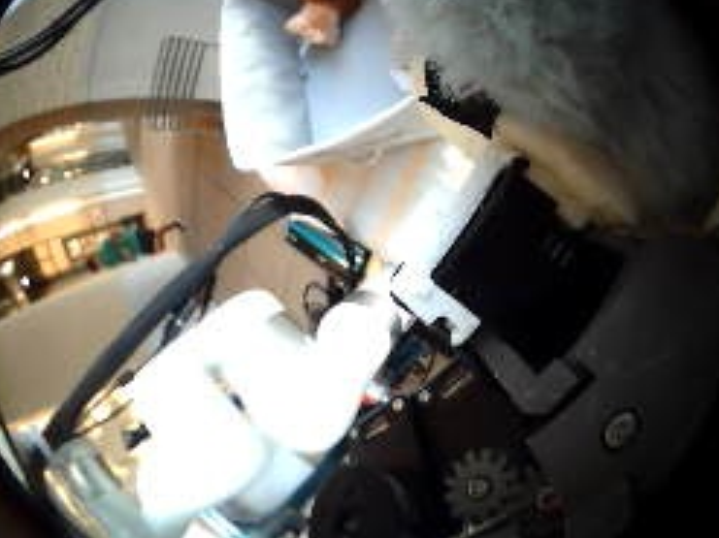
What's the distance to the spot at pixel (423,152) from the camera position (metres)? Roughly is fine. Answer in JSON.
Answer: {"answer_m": 0.3}
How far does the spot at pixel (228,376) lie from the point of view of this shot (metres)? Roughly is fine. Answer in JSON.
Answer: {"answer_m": 0.2}
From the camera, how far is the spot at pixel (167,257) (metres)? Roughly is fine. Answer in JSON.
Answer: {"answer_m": 3.1}
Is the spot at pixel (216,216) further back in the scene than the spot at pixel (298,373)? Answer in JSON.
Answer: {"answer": true}
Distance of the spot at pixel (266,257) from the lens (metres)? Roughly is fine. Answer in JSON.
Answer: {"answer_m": 1.8}
